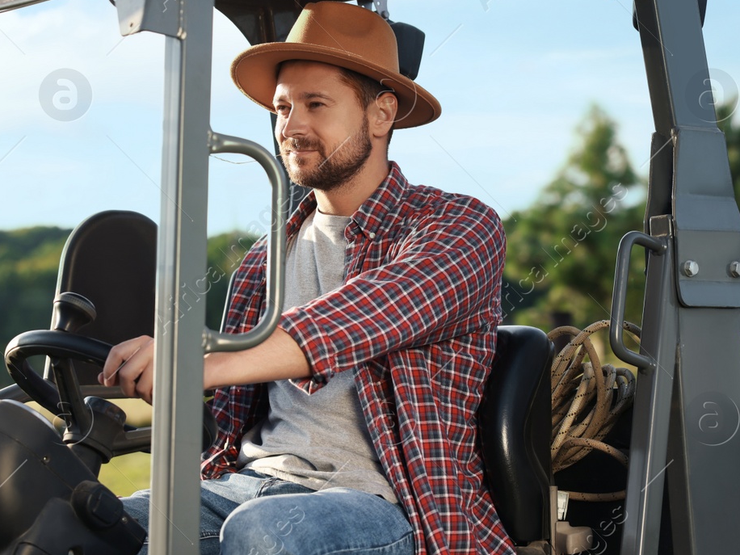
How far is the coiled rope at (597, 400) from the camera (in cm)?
272.3
